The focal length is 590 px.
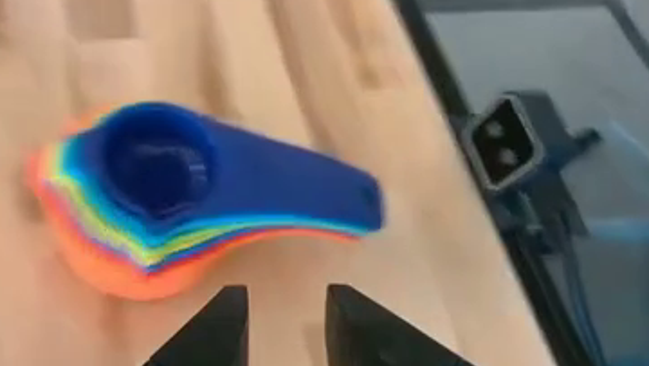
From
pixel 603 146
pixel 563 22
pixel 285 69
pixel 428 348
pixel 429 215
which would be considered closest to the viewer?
pixel 428 348

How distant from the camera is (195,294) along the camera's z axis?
0.28 m

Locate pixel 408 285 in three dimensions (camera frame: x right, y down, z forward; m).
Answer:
(0.044, 0.056, 0.321)

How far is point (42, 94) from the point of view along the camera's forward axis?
0.31 metres

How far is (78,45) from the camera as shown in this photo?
0.33 m

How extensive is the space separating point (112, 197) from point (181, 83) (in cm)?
14.1

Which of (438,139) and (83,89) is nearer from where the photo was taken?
(83,89)

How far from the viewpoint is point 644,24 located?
7.334 feet

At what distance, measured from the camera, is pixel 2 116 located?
0.29m

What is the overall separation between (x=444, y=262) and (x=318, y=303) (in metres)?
0.08

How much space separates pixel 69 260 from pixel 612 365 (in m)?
0.30

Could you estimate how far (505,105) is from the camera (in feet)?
1.13

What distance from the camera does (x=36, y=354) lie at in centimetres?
24.1

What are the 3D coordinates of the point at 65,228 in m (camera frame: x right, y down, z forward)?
(-0.108, 0.019, 0.231)

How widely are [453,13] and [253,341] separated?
1.84 metres

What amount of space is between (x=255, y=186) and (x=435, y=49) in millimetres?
230

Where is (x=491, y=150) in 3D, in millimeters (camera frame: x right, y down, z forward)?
(95, -18, 358)

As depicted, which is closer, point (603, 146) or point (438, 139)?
point (438, 139)

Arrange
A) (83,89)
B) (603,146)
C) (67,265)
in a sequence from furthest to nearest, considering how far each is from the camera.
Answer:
(603,146)
(83,89)
(67,265)

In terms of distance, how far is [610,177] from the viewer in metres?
1.73

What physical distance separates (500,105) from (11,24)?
28.6 centimetres

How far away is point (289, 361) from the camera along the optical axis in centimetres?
27.8
